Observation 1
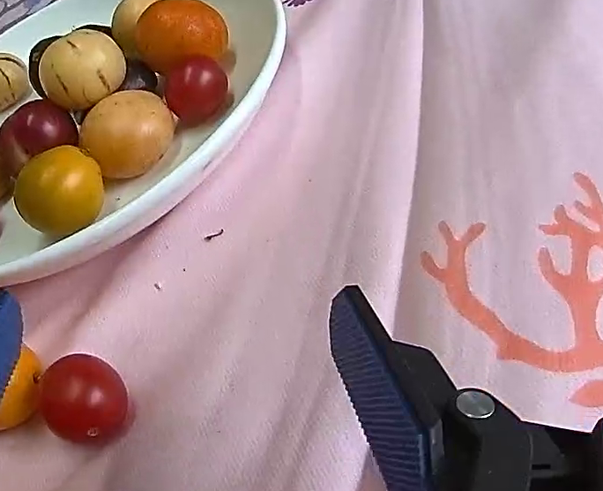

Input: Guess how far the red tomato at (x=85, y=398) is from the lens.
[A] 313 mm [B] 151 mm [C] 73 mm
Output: [B] 151 mm
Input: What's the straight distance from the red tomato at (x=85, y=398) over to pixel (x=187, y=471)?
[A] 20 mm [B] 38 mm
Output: [B] 38 mm
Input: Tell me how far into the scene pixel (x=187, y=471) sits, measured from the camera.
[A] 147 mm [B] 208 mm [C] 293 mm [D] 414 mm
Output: [A] 147 mm
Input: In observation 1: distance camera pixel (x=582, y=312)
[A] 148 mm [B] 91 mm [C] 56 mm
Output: [A] 148 mm
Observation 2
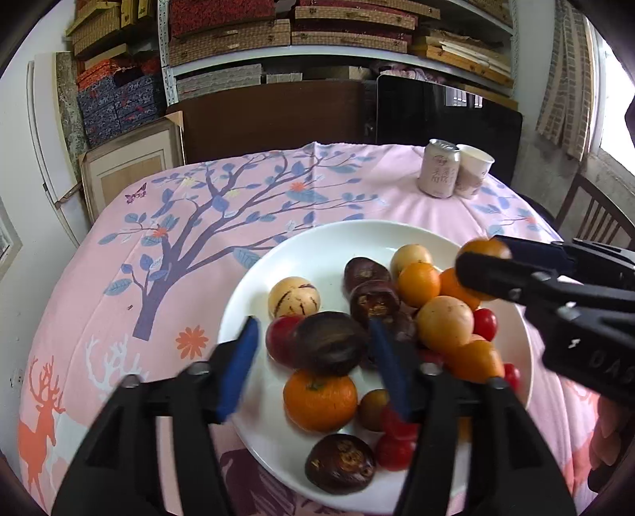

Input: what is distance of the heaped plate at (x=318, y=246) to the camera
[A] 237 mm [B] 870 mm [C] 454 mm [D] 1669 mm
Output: [A] 237 mm
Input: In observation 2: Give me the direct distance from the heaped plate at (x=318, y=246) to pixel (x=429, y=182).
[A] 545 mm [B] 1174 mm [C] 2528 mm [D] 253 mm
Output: [D] 253 mm
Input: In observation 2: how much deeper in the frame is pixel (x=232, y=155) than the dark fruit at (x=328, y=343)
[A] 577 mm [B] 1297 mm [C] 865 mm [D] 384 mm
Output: [C] 865 mm
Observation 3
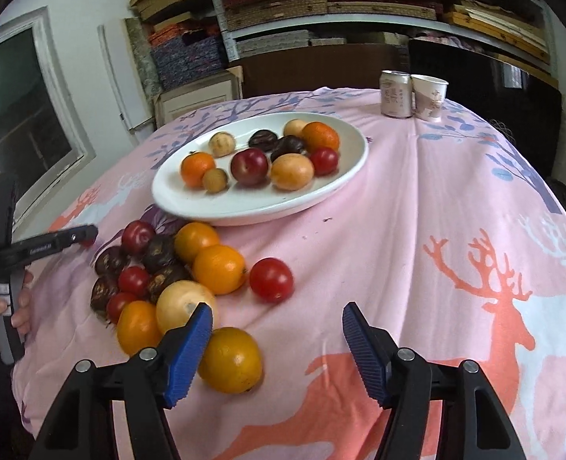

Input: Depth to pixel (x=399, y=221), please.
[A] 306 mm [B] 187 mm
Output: [B] 187 mm
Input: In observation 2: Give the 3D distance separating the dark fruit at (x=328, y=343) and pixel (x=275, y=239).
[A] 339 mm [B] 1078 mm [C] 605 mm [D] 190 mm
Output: [D] 190 mm
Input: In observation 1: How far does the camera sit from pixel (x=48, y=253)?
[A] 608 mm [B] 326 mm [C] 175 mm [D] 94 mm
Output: [C] 175 mm
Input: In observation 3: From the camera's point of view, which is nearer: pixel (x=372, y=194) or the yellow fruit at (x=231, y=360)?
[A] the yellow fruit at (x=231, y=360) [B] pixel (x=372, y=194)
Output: [A] the yellow fruit at (x=231, y=360)
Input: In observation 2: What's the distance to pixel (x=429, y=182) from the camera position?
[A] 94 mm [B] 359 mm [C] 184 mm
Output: [B] 359 mm
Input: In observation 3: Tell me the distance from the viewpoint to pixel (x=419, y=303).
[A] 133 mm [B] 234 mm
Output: [A] 133 mm
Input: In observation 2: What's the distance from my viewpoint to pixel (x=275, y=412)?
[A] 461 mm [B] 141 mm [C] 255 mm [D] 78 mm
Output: [B] 141 mm
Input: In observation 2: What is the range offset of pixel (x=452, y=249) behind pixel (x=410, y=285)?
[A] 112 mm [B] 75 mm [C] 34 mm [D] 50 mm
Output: [D] 50 mm
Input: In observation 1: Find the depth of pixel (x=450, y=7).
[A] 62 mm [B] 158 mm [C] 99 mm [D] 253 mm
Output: [D] 253 mm
